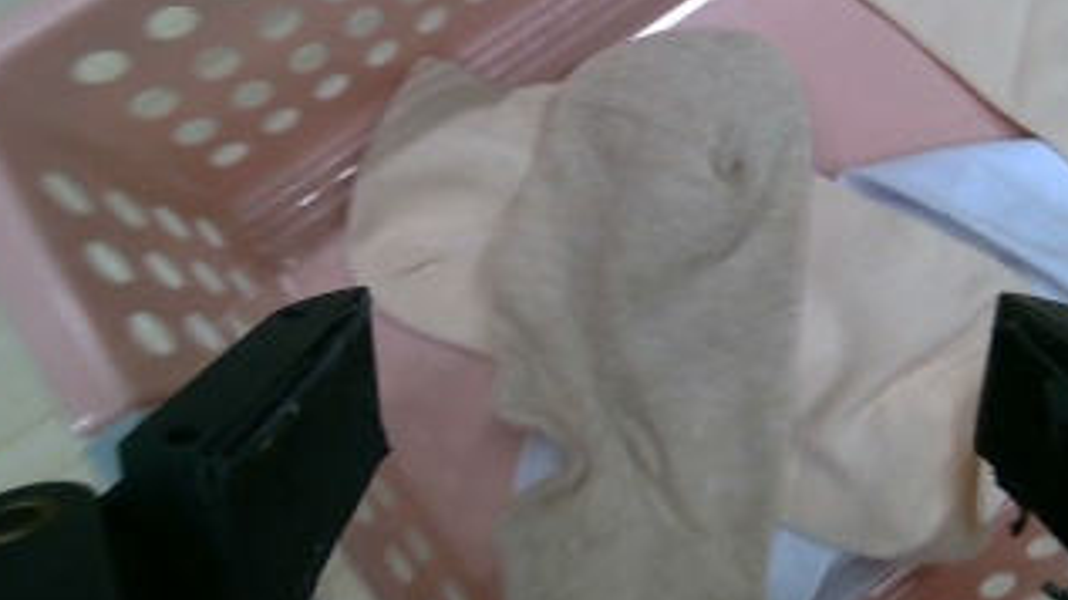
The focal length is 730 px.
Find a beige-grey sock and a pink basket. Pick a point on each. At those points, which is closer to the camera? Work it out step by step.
Beige-grey sock: at (651, 241), depth ≈ 17.8 cm
Pink basket: at (160, 112), depth ≈ 15.2 cm
Depths: 15.2 < 17.8
Closer to the camera: pink basket
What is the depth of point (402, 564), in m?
0.16
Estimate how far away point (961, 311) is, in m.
0.17
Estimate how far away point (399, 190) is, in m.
0.19
